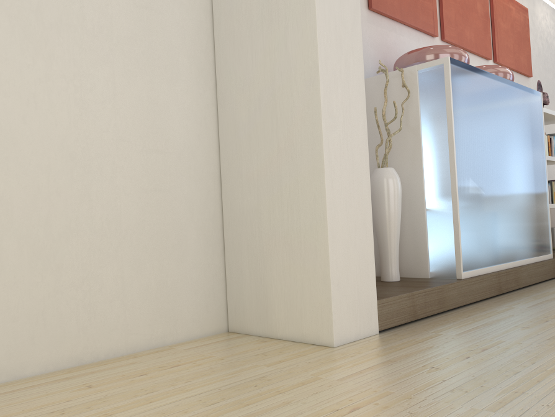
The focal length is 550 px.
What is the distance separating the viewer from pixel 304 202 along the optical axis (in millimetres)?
2556

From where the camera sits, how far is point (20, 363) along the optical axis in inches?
85.5

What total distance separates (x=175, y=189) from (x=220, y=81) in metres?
0.65

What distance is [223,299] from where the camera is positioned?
2.94m

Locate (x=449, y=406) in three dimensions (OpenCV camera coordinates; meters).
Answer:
(0.50, 0.58, 1.61)

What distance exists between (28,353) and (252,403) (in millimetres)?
1032

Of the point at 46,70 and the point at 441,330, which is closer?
the point at 46,70

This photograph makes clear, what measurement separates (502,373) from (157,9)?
2.25 m

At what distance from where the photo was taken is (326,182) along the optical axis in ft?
8.11

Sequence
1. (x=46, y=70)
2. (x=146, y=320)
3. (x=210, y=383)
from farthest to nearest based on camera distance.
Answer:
1. (x=146, y=320)
2. (x=46, y=70)
3. (x=210, y=383)

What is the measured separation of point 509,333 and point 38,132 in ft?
7.45

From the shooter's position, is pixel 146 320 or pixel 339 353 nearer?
pixel 339 353

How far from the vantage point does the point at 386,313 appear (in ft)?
9.03

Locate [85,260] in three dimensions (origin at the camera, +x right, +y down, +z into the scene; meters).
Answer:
(-0.84, 0.22, 2.39)

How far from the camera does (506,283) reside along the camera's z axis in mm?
3841

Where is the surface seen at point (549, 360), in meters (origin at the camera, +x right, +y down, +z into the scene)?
(1.01, 0.57, 2.06)

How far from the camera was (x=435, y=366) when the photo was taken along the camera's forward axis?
6.72 ft

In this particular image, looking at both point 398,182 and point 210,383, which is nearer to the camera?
point 210,383

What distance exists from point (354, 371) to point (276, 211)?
922mm

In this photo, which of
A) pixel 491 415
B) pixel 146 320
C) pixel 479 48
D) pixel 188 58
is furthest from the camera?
pixel 479 48

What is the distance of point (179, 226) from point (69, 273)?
60cm

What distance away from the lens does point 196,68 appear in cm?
290

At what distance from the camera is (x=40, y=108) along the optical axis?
229cm
